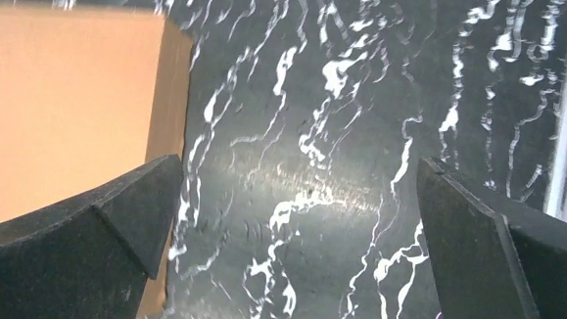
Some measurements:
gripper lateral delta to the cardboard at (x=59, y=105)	21 cm left
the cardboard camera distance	35 cm
